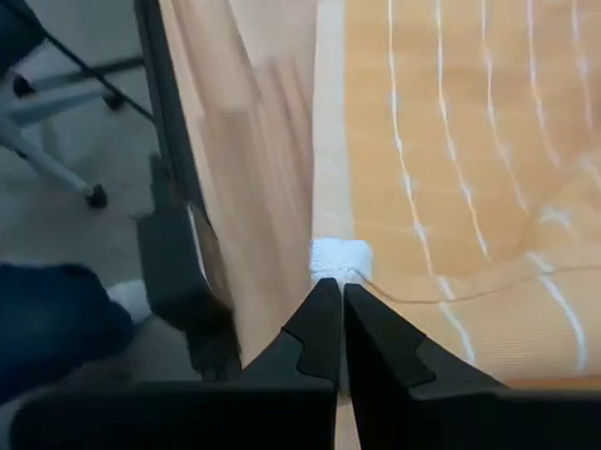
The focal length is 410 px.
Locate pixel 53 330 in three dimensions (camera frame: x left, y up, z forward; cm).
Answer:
(34.8, -14.9, 56.6)

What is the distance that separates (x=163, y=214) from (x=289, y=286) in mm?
73

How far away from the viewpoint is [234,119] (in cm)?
26.3

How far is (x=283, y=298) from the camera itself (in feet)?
0.68

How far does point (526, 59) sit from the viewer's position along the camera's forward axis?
0.27 metres

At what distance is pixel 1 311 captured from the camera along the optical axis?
0.51m

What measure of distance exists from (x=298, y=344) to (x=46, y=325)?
0.61 metres

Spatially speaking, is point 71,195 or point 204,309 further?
point 71,195

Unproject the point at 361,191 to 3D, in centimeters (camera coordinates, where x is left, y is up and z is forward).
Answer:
(-3.4, 1.9, 22.8)

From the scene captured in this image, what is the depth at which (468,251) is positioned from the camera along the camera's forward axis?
0.689 feet

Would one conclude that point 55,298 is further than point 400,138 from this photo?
Yes

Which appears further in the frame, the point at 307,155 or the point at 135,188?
the point at 135,188

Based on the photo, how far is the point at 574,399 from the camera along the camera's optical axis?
3.4cm

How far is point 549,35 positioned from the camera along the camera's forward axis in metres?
0.28

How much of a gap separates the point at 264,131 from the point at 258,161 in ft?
0.08

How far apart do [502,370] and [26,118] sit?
140.2cm

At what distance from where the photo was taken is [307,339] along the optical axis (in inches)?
2.78

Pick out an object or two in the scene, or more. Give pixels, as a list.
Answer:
- small white tag [339, 259]
